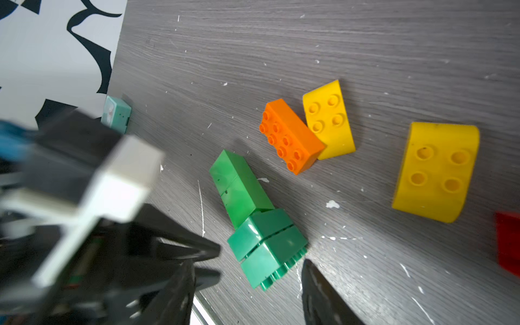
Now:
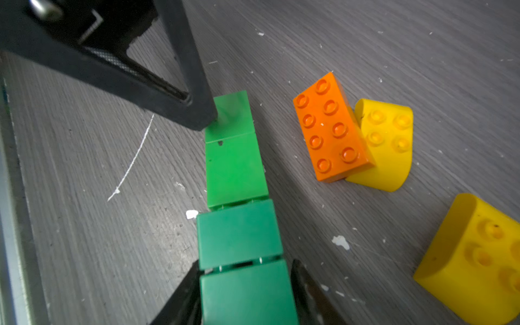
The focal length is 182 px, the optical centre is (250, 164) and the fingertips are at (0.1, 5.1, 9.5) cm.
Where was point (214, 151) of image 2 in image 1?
[225, 198]
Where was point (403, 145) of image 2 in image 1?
[339, 119]
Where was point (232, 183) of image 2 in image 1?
[240, 211]
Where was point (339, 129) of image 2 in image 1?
[287, 140]
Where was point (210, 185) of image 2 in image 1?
[231, 216]
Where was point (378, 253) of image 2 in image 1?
[360, 201]
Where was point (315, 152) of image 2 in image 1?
[284, 158]
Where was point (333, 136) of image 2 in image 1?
[285, 146]
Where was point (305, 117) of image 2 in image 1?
[269, 138]
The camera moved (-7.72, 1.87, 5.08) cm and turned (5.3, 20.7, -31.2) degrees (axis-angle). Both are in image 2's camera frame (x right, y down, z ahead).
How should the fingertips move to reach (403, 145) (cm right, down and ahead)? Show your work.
Match in image 1: (339, 119)
Lens distortion: small
Corrected for the turn = (339, 119) rotated by (-5.3, -20.7, 31.2) degrees = (274, 170)
Shift in x = 274 − 403 = -129 px
Pixels from centre = 274 − 250 = 24 px
Depth = (focal length × move right − pixels from centre × move ahead) ÷ shift = (182 × (-7.72) − 24 × 5.08) ÷ (-129) = (-1405.04 − 121.92) ÷ (-129) = -1526.96 ÷ (-129) = 11.8 cm
Right of the camera = (x − centre x) × depth ÷ focal length = (403 − 250) × 11.8 ÷ 182 = 9.9 cm
Down from the camera = (y − centre y) × depth ÷ focal length = (145 − 164) × 11.8 ÷ 182 = -1.2 cm
From the fingertips = (right, down, depth) − fingertips = (9.9, -1.2, 11.8) − (0.1, 5.1, 9.5) = (9.8, -6.3, 2.3) cm
Between the fingers? no
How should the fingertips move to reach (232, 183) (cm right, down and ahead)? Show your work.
Match in image 1: (240, 211)
Lens distortion: small
Corrected for the turn = (240, 211) rotated by (-5.3, -20.7, 31.2) degrees = (139, 202)
Shift in x = 139 − 232 = -93 px
Pixels from centre = 139 − 250 = -111 px
Depth = (focal length × move right − pixels from centre × move ahead) ÷ shift = (182 × (-7.72) − (-111) × 5.08) ÷ (-93) = (-1405.04 − (-563.88)) ÷ (-93) = -841.16 ÷ (-93) = 9.0 cm
Right of the camera = (x − centre x) × depth ÷ focal length = (232 − 250) × 9.0 ÷ 182 = -0.9 cm
Down from the camera = (y − centre y) × depth ÷ focal length = (183 − 164) × 9.0 ÷ 182 = 0.9 cm
From the fingertips = (right, down, depth) − fingertips = (-0.9, 0.9, 9.0) − (0.1, 5.1, 9.5) = (-1.0, -4.2, -0.5) cm
Between the fingers? no
